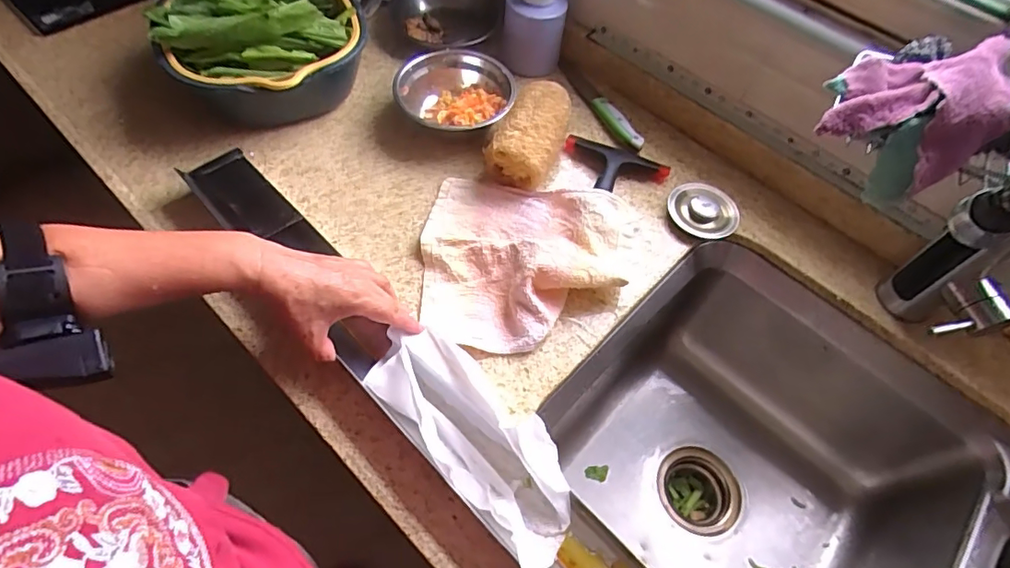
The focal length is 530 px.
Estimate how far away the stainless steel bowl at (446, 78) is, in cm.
68.5
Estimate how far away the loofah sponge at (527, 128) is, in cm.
64.3
